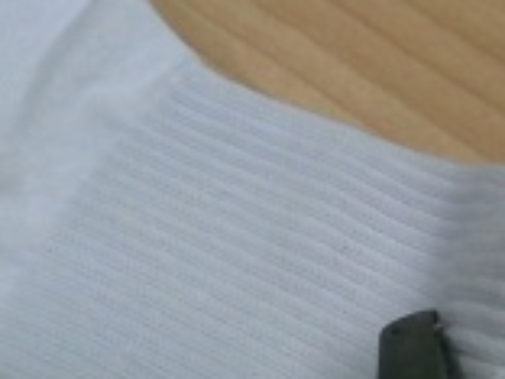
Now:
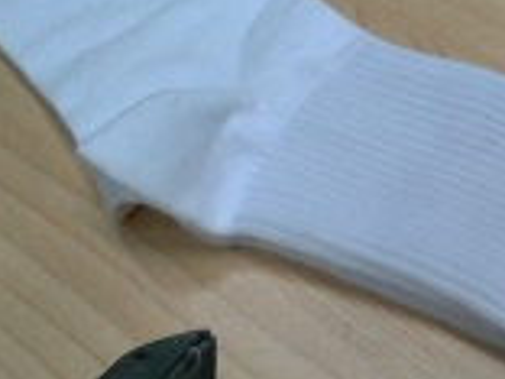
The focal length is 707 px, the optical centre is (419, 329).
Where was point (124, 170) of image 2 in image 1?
moved
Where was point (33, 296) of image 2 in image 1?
[248, 34]
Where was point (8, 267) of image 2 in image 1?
[213, 4]
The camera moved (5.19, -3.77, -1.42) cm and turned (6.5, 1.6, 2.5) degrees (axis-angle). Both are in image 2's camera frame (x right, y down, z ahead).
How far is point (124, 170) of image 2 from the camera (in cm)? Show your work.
Same point in image 1: it moved, so can't triangulate
Depth: about 16.2 cm
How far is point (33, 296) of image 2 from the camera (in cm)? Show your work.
Same point in image 1: (248, 34)
Lens distortion: small
Without the rotation = (248, 34) rotated by (-6.5, -1.6, -2.5) degrees = (223, 130)
Shift in x = 223 - 33 = 190 px
Pixels from centre = 223 - 419 = -196 px
Depth = (focal length * move right - pixels from centre * move ahead) / shift = (707 * 5.19 - (-196) * (-1.42)) / 190 = (3669.33 - 278.32) / 190 = 3391.01 / 190 = 17.8 cm
